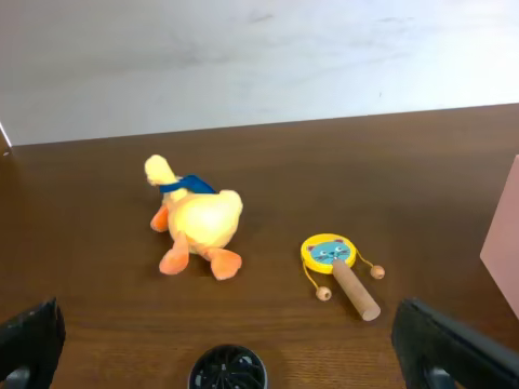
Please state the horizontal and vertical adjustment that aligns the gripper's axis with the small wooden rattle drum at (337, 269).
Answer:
Right by 0.09 m; down by 0.12 m.
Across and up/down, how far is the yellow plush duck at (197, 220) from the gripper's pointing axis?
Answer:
Left by 0.03 m; down by 0.10 m.
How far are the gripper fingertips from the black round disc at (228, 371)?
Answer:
0.16 m.
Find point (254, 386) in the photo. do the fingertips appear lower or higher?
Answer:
Higher.
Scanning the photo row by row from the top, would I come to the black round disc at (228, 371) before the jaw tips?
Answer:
No.
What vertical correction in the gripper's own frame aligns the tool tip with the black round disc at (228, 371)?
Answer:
Down by 0.14 m.
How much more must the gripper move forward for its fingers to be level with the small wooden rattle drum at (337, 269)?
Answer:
0.18 m.
